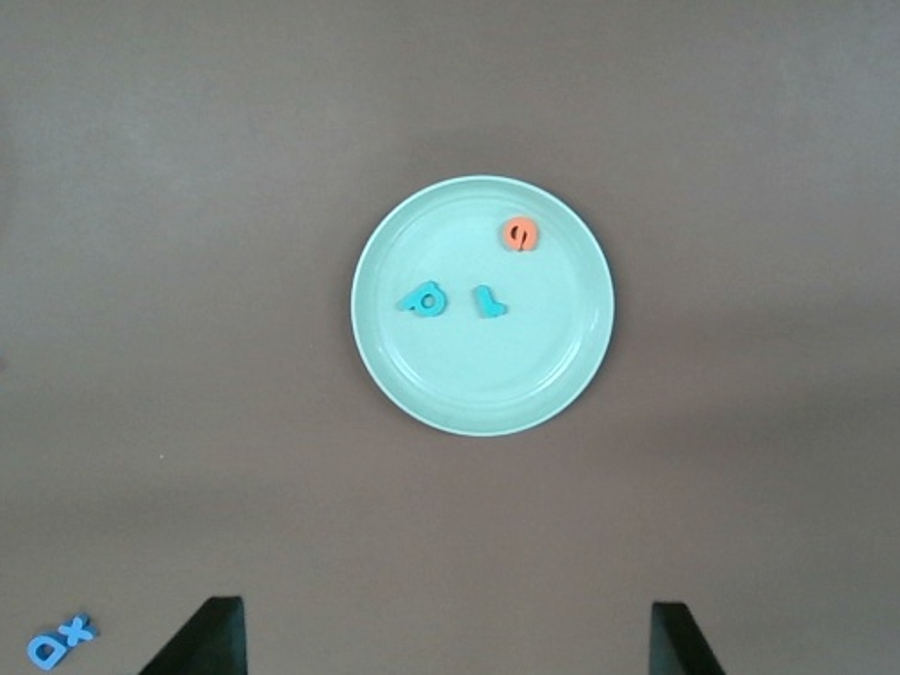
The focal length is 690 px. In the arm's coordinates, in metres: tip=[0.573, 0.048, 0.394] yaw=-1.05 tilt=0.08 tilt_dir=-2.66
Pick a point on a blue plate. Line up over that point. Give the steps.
Blue plate: pixel (489, 349)
Where the gripper would land: (482, 343)
Error right in the image ≈ 0.005 m
Error up in the image ≈ -0.005 m
Image right, in the arm's axes = (cos(yaw), sin(yaw)) = (cos(-1.05), sin(-1.05)) = (0.498, -0.867)
Image up, in the arm's axes = (-sin(yaw), cos(yaw)) = (0.867, 0.498)
Move = error right · image right + error up · image up = 0.005 · (0.498, -0.867) + (-0.005) · (0.867, 0.498) = (-0.002, -0.007) m
Target = tip + move = (0.573, 0.048) + (-0.002, -0.007) = (0.571, 0.041) m
Length of the move = √((-0.002)² + (-0.007)²) = 0.007 m
Lined up to begin with (within 0.02 m)? 0.007 < 0.02, so yes
